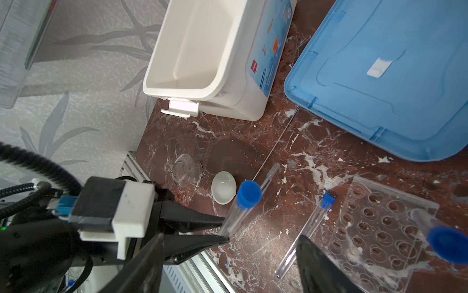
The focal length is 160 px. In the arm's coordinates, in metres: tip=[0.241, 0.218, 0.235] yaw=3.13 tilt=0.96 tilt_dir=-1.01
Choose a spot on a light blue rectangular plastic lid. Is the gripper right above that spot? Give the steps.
Light blue rectangular plastic lid: pixel (405, 110)
Going straight down, the gripper lands at: (310, 214)
Gap right in the picture ≈ 0.138 m
Gap up in the picture ≈ 0.131 m
Picture right, in the arm's axes = (cos(yaw), sin(yaw)) = (cos(3.13), sin(3.13)) = (-1.000, 0.012)
Picture up, in the arm's axes = (-sin(yaw), cos(yaw)) = (-0.012, -1.000)
Move = gap right * picture right + gap up * picture up = 0.138 * (-1.000, 0.012) + 0.131 * (-0.012, -1.000) = (-0.140, -0.129) m
Target = tip + move = (0.241, 0.218) + (-0.140, -0.129) = (0.101, 0.089) m
Distance to move = sqrt((-0.140)^2 + (-0.129)^2) = 0.190 m
Lined up (within 0.02 m)? 0.190 >= 0.02, so no
